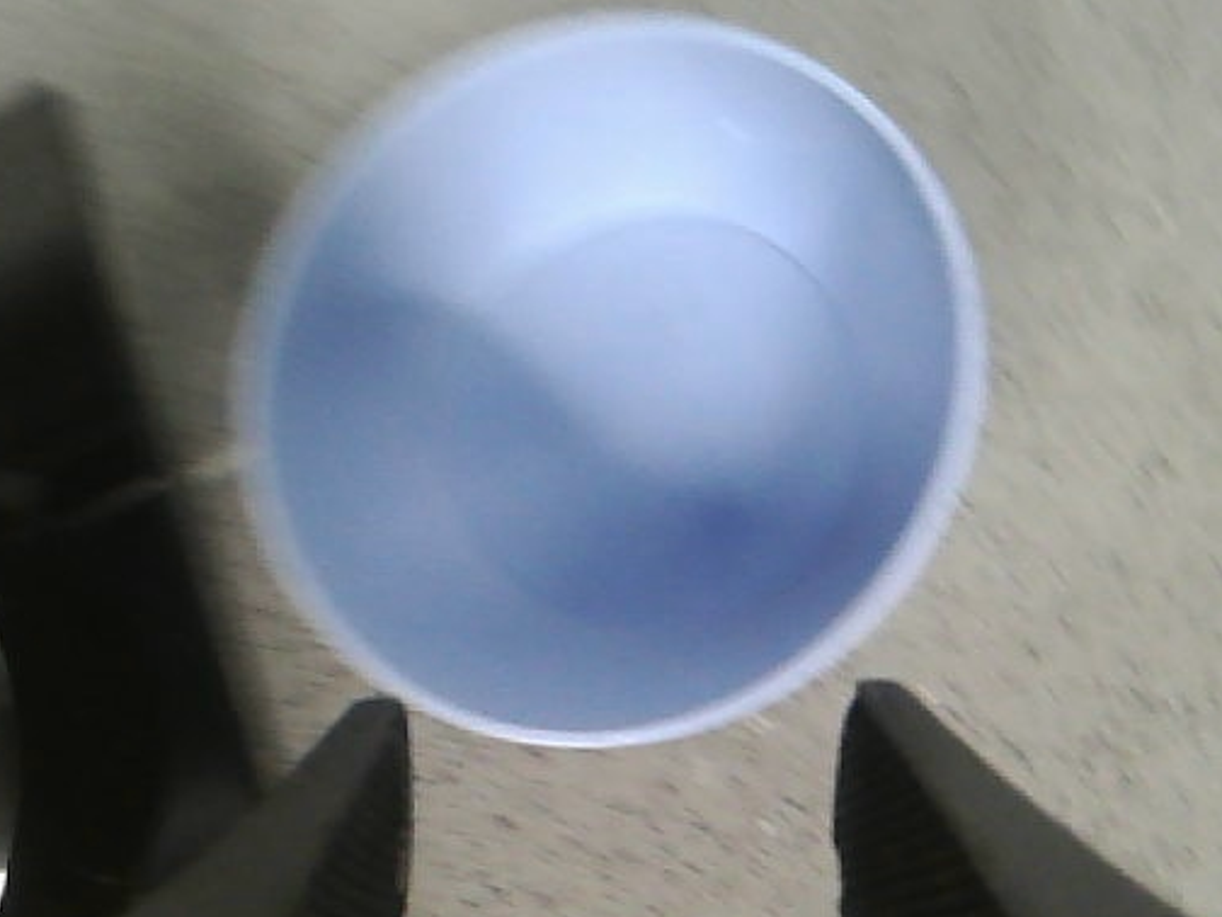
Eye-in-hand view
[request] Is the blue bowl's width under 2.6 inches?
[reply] No
